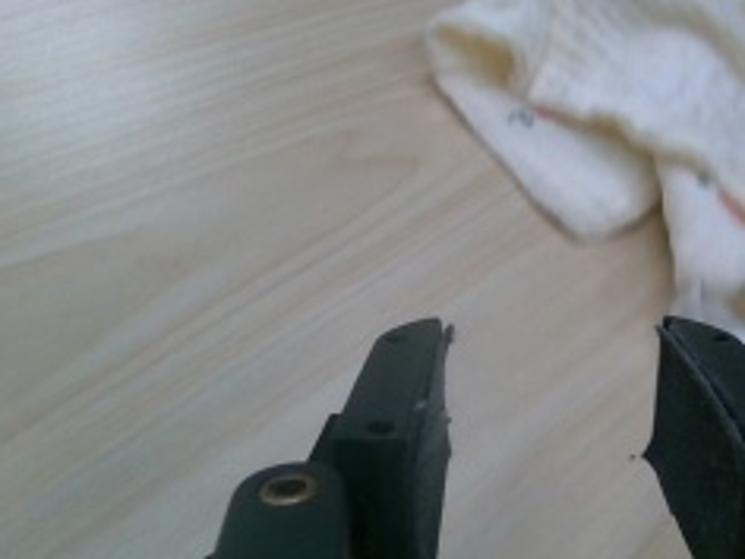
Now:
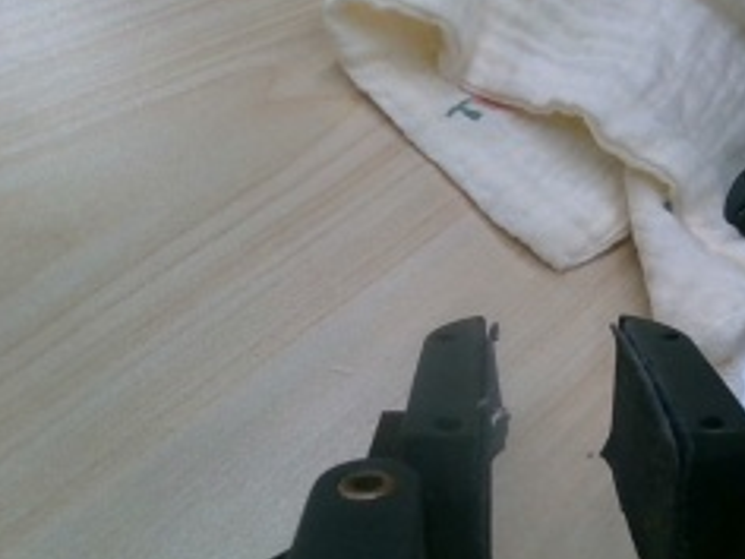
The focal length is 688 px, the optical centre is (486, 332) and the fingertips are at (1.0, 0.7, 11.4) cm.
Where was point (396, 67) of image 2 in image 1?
[474, 79]
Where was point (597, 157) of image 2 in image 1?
[627, 156]
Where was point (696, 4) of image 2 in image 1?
[715, 55]
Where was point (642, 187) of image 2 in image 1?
[671, 168]
